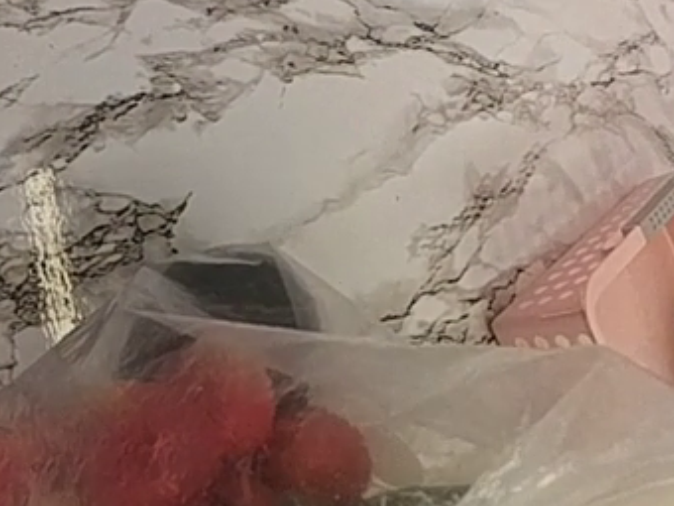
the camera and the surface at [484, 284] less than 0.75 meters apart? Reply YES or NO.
YES
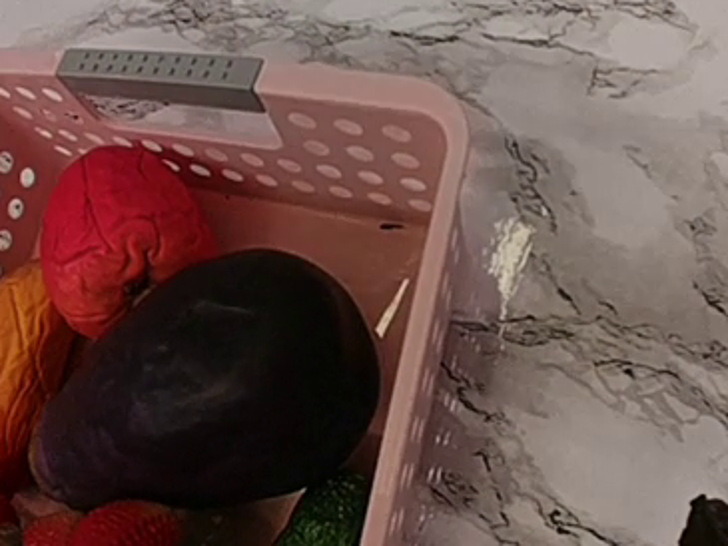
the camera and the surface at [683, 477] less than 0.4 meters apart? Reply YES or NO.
YES
